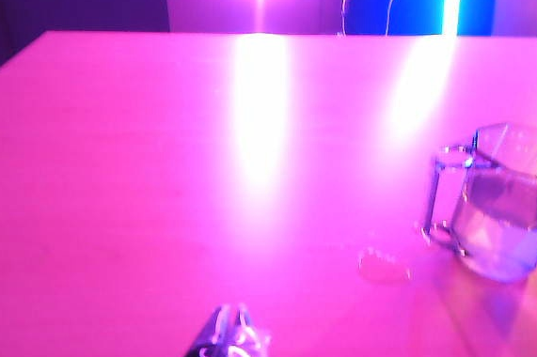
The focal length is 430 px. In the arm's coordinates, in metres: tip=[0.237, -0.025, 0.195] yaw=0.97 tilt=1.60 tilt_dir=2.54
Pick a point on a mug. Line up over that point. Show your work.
Mug: pixel (505, 203)
Where the gripper would land: below the image
Error right in the image ≈ 0.169 m
Error up in the image ≈ 0.184 m
Image right, in the arm's axes = (cos(yaw), sin(yaw)) = (cos(0.97), sin(0.97)) = (0.565, 0.825)
Image up, in the arm's axes = (-sin(yaw), cos(yaw)) = (-0.825, 0.565)
Move = error right × image right + error up × image up = 0.169 × (0.565, 0.825) + 0.184 × (-0.825, 0.565) = (-0.056, 0.243) m
Target = tip + move = (0.237, -0.025) + (-0.056, 0.243) = (0.181, 0.218) m
Distance to move = √((-0.056)² + 0.243²) = 0.249 m
Lined up before the move (within 0.02 m)? 0.249 ≥ 0.02, so no
